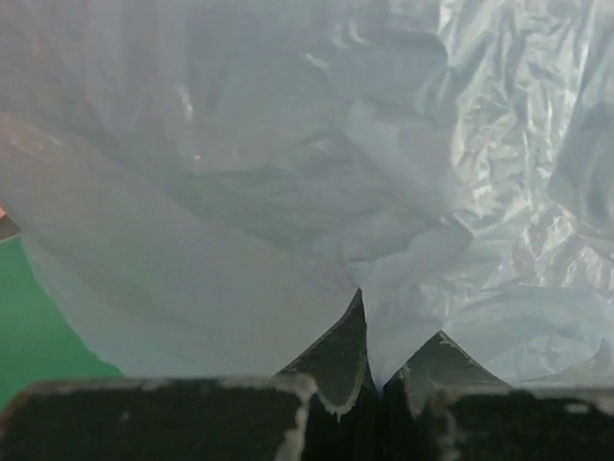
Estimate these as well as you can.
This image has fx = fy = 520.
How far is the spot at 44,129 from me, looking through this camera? ~12.1 centimetres
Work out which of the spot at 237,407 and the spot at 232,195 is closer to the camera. The spot at 237,407
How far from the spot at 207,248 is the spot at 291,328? ~2.4 centimetres
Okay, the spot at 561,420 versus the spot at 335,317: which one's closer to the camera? The spot at 561,420
